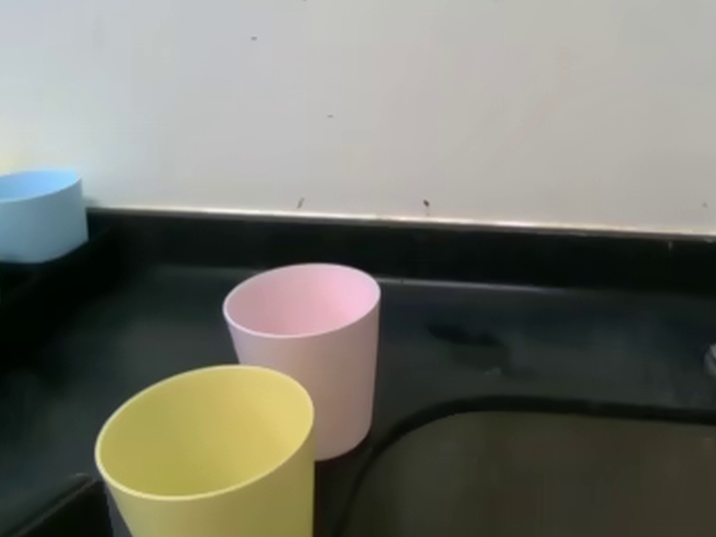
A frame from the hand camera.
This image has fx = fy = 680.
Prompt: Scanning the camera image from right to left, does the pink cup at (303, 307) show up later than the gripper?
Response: yes

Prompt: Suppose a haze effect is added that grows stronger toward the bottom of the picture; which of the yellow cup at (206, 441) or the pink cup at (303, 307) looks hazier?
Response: the yellow cup

